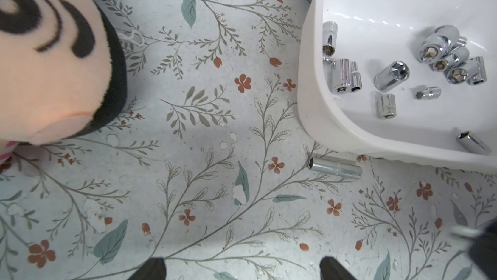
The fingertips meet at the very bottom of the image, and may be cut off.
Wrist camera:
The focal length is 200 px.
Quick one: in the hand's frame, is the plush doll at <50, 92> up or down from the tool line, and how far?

up 2.7 inches

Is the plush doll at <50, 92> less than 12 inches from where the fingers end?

yes

